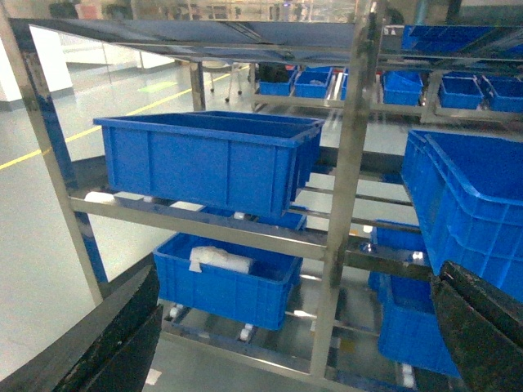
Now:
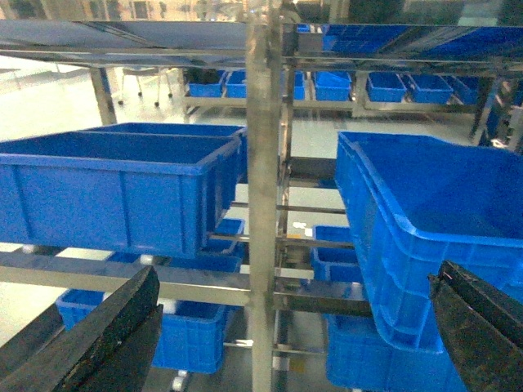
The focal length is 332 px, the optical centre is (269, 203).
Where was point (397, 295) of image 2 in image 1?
[459, 251]
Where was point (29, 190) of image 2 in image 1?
[156, 152]
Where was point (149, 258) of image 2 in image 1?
[241, 215]
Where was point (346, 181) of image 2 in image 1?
[414, 172]
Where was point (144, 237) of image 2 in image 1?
[240, 196]
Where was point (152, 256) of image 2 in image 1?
[243, 214]
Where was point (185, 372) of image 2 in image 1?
[250, 326]
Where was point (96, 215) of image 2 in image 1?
[205, 175]
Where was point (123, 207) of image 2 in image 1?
[227, 170]
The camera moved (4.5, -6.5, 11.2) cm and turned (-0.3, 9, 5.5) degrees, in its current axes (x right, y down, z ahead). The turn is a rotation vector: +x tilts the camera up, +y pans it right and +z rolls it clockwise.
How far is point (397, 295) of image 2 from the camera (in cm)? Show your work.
Match in image 1: (459, 251)
Lens distortion: small
Without the rotation = (459, 251) rotated by (0.3, -9, -5.5) degrees = (398, 231)
Disparity in y = 231 - 295 = -64 px
Pixels from centre = 231 - 203 = 28 px
Depth = (focal length * move down - pixels from centre * move ahead) / disparity = (332 * (-6.5) - 28 * 11.2) / (-64) = (-2158 - 313.6) / (-64) = -2471.6 / (-64) = 38.6 cm
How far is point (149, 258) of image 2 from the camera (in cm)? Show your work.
Match in image 1: (241, 215)
Lens distortion: small
Without the rotation = (241, 215) rotated by (0.3, -9, -5.5) degrees = (189, 219)
Disparity in x = 189 - 149 = 40 px
Pixels from centre = 189 - 269 = -80 px
Depth = (focal length * move right - pixels from centre * move ahead) / disparity = (332 * 4.5 - (-80) * 11.2) / 40 = (1494 - (-896)) / 40 = 2390 / 40 = 59.8 cm
